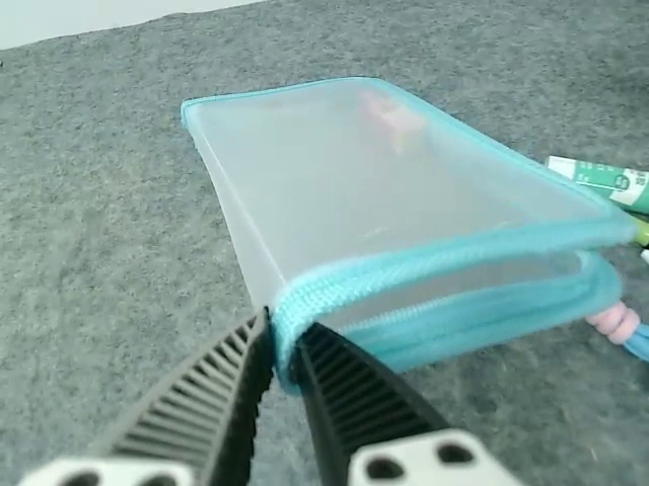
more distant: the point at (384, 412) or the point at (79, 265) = The point at (79, 265)
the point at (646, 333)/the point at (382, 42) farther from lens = The point at (382, 42)
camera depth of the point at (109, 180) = 263 millimetres
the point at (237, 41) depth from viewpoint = 322 millimetres
